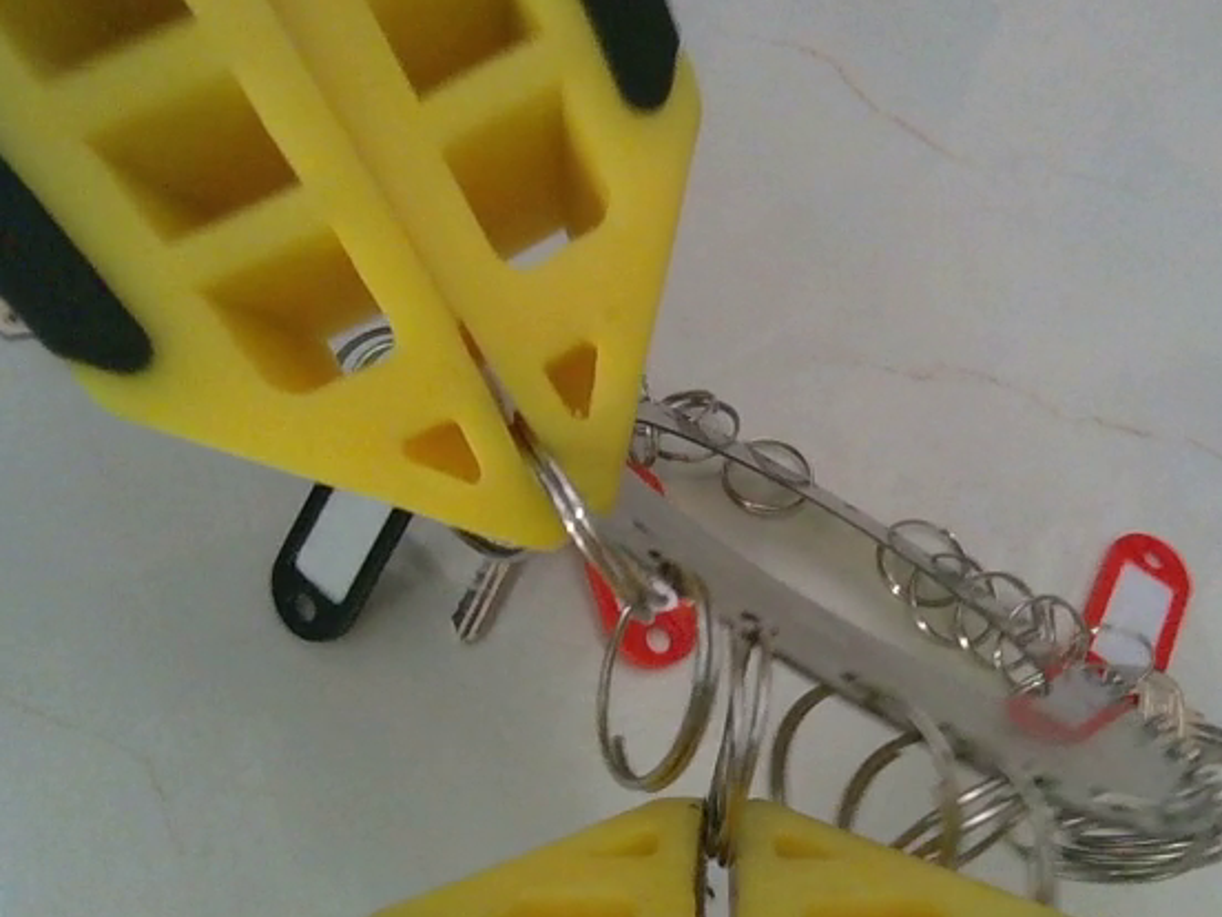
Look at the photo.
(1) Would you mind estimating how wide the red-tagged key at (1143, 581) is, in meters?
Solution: Approximately 0.022m.
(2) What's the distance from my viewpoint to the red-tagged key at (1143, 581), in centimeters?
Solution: Approximately 21.9cm.
